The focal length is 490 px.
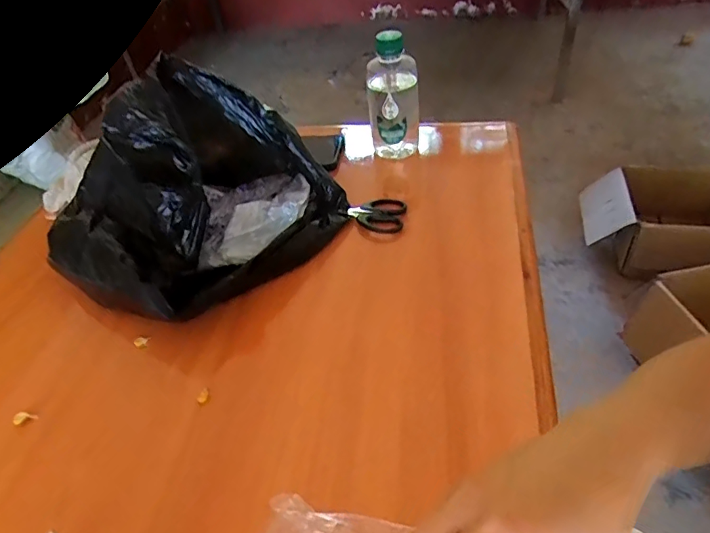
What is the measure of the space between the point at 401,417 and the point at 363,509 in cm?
7.4

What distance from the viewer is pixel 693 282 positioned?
106.9 cm

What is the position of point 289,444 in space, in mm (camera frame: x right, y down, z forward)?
(-51, 140, 388)

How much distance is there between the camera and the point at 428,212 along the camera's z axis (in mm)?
592

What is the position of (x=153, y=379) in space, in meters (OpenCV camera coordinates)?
(-0.179, 0.101, 0.438)

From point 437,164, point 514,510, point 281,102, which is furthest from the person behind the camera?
point 281,102

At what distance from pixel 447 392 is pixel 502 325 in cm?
8.8

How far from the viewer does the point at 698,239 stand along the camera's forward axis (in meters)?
1.269

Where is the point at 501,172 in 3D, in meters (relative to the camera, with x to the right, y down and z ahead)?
(0.182, -0.117, 0.613)

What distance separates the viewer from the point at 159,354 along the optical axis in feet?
1.495

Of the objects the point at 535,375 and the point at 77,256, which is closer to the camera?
the point at 535,375

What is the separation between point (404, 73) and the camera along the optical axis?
1.987 feet

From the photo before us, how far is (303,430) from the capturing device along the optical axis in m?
0.392

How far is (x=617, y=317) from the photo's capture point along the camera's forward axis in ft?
4.342

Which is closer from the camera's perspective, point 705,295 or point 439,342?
point 439,342

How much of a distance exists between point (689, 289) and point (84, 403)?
1.160m

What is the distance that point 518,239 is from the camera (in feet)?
1.714

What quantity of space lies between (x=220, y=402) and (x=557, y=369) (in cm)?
103.4

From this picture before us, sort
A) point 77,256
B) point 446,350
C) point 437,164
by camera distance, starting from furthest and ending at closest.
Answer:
point 437,164, point 77,256, point 446,350

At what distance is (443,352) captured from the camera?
43.5cm

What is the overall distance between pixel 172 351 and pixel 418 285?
243 mm

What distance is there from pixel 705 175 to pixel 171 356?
4.861ft

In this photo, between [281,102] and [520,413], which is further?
[281,102]
